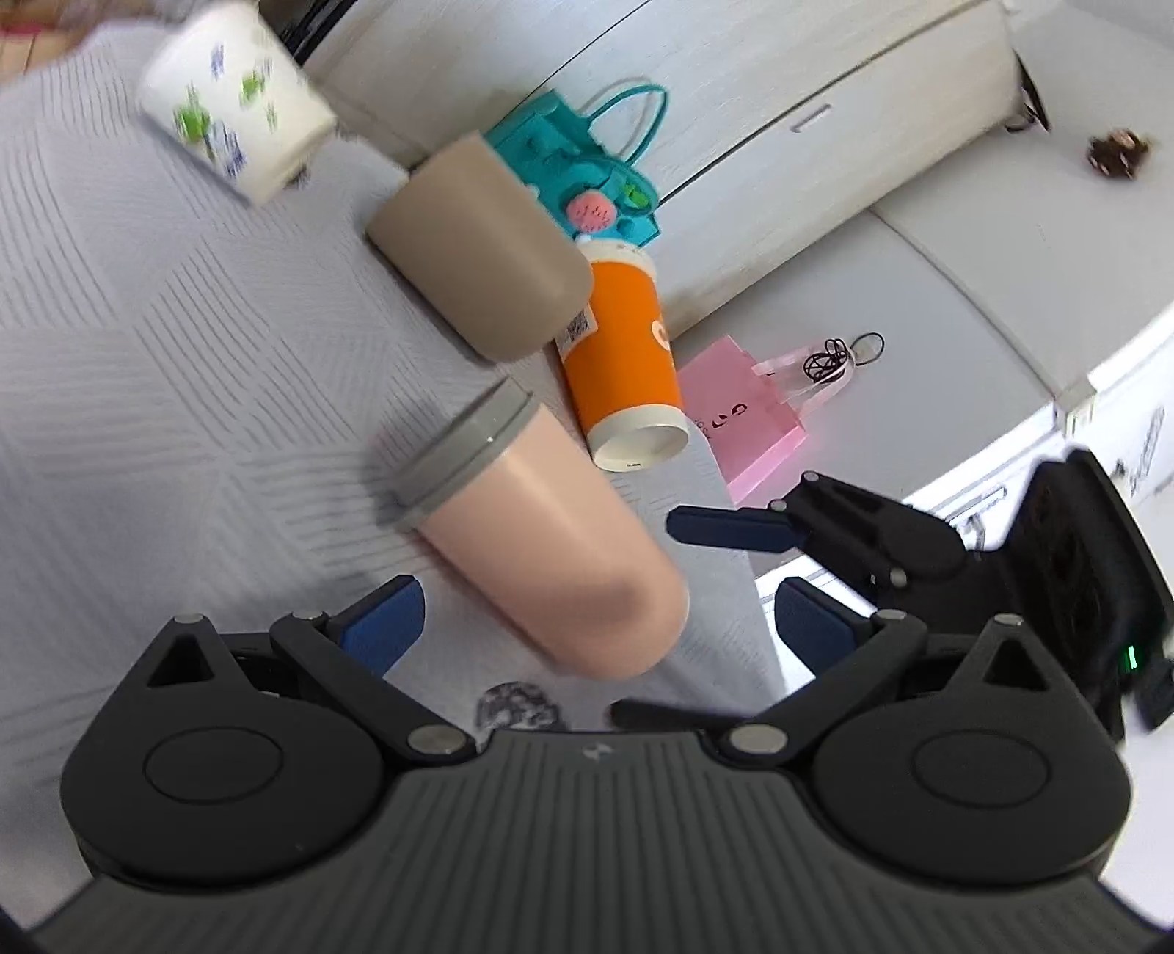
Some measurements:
Is the pink bag at <735, 395> found to the left or right of the grey lid in this wrist-cam image? Answer in JSON. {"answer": "right"}
What displacement of the orange paper cup at <617, 359>, in camera-frame left/right, up/down and forward/back, would make it coincide with the grey lid at <495, 419>? Measure in cm. Roughly is fine. Use signs: + is right and down and forward. Answer in JSON. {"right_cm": -4, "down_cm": 4, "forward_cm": -15}
Locate the pink bag at <735, 395> first; is the tan cup at <467, 233> on its left or right side in the image? Answer in JSON. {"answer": "left"}
The orange paper cup at <617, 359> is staying where it is; to get the pink bag at <735, 395> there, must it go farther from the camera or closer to it? Answer in JSON. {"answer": "closer"}
